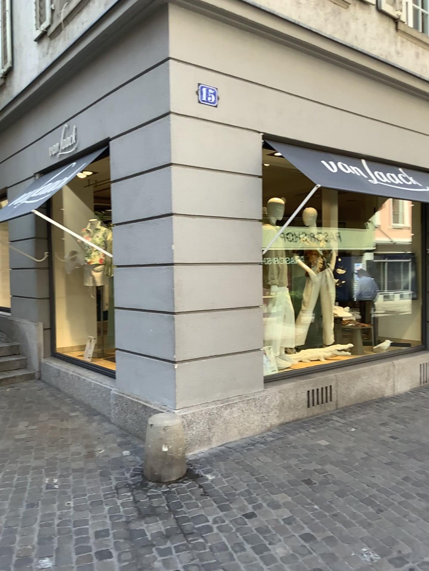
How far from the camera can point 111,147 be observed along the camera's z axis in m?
4.61

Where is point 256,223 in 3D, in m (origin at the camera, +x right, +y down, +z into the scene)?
(0.39, -0.57, 4.42)

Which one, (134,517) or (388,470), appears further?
(388,470)

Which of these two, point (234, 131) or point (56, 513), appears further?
point (234, 131)

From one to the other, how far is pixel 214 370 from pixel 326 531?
5.37ft

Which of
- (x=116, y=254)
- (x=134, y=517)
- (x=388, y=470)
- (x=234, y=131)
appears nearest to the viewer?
(x=134, y=517)

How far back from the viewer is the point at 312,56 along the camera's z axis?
187 inches

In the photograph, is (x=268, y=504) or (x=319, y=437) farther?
(x=319, y=437)

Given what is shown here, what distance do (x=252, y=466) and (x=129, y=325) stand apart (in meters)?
1.68

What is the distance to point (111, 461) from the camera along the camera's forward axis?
3.79 meters

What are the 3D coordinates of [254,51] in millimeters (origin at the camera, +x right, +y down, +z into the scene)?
(360, -2133, 4363)

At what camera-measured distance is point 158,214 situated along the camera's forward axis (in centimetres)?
396

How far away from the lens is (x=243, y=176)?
4.32 meters

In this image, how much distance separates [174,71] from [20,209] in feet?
6.57

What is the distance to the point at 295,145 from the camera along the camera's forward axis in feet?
15.1

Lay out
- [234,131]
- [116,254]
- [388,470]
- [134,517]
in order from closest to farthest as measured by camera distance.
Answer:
[134,517], [388,470], [234,131], [116,254]

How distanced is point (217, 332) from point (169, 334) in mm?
448

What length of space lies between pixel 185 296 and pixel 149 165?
3.82 feet

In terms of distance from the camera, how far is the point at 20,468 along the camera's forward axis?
3678 mm

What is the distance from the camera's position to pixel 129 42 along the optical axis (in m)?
4.27

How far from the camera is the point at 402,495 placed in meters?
3.31

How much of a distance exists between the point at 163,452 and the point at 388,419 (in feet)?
8.28

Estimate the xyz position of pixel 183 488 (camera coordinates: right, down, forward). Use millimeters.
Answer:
(-227, 1444, 3357)
